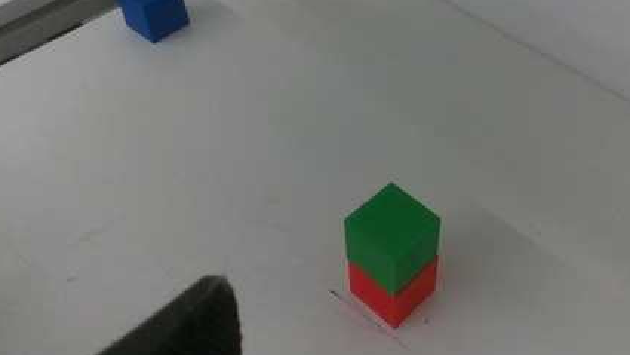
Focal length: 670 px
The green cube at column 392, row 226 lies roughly 354 mm from the fingertips.
